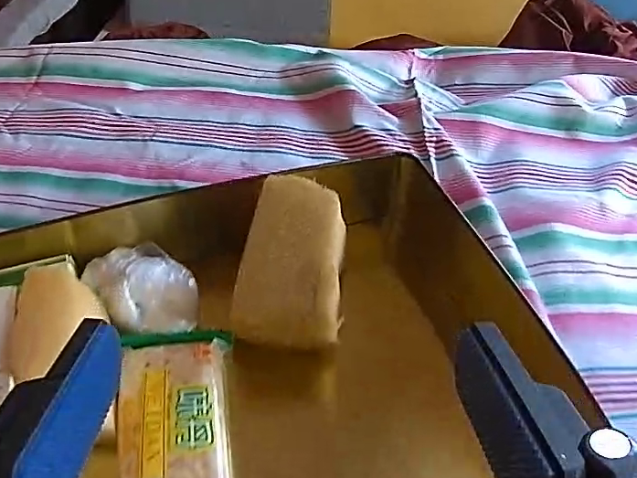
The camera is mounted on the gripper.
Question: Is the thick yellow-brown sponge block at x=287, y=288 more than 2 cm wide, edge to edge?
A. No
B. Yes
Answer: B. Yes

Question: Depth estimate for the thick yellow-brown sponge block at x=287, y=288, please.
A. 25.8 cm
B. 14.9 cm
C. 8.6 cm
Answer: A. 25.8 cm

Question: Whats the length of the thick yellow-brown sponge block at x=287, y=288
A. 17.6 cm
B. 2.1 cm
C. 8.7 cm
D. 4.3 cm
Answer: C. 8.7 cm

